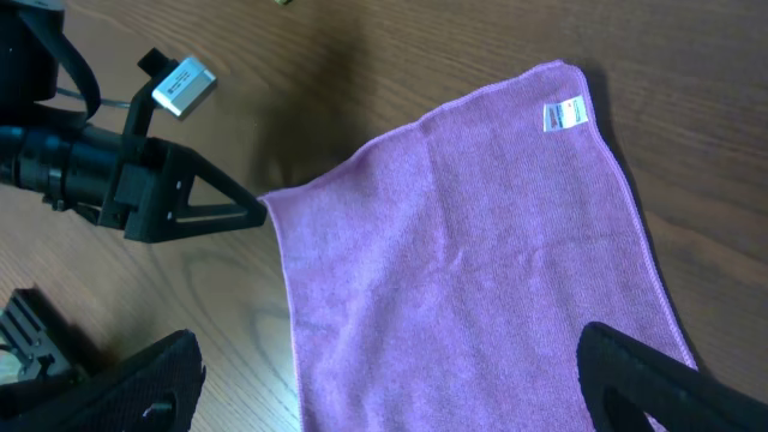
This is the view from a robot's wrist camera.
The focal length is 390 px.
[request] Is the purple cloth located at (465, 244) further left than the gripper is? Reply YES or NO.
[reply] NO
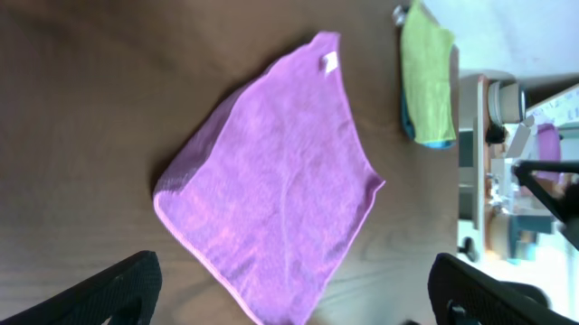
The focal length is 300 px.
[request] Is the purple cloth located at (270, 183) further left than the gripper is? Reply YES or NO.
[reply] YES
